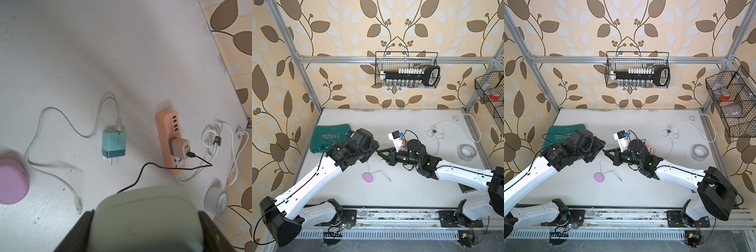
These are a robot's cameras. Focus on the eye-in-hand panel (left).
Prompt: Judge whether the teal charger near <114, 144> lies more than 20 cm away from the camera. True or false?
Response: True.

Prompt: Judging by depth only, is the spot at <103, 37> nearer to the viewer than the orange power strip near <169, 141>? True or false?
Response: True.

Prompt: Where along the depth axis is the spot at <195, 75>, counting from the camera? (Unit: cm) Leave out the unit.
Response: 44.8

